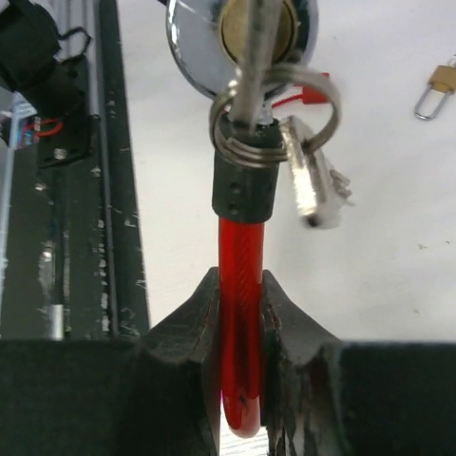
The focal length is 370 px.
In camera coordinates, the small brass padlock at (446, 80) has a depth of 16 in.
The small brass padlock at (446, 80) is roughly 1 in across.
